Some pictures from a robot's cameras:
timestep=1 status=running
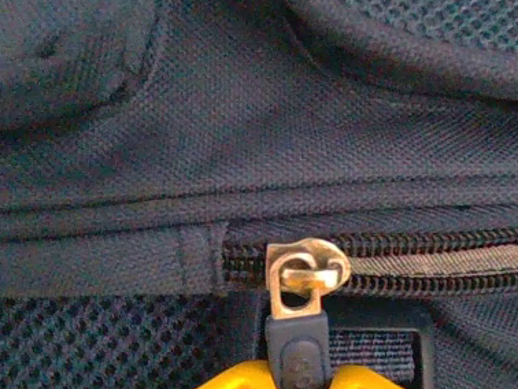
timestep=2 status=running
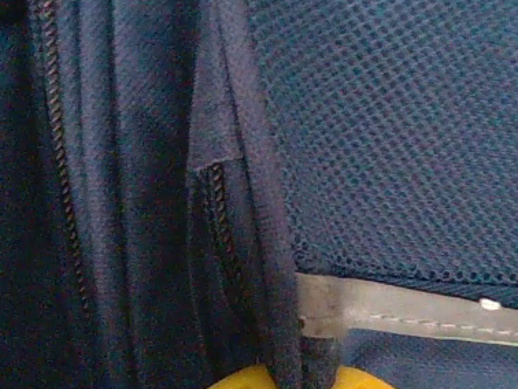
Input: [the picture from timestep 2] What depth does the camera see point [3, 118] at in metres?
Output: 0.09 m.
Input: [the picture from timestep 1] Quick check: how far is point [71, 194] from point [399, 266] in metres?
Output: 0.06 m.
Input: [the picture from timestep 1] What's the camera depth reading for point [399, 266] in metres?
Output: 0.09 m.
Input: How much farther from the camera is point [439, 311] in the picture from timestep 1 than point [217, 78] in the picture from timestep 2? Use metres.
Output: 0.02 m.
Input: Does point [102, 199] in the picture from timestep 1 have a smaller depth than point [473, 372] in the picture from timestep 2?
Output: Yes.
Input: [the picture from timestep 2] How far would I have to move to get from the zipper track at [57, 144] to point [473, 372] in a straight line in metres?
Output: 0.10 m.
